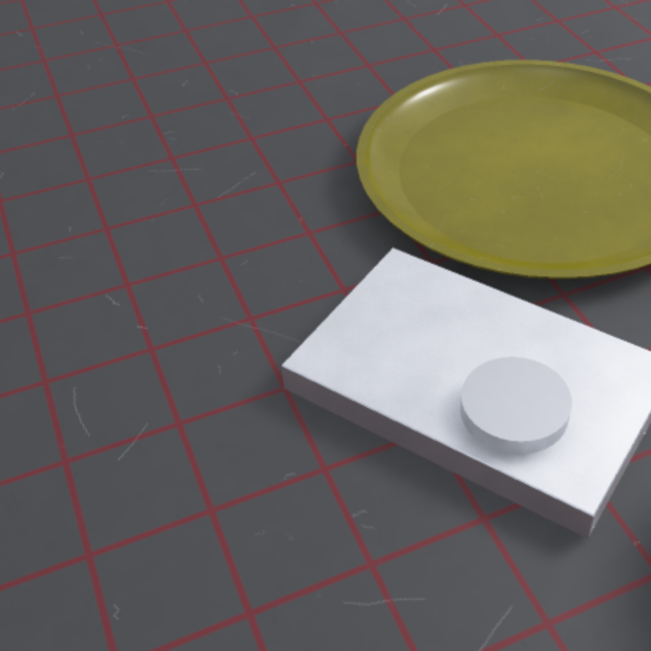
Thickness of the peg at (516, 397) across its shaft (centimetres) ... 4
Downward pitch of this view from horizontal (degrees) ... 45
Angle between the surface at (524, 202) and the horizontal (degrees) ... 0
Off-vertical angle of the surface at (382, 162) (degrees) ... 62
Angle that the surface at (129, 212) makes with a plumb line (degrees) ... 90
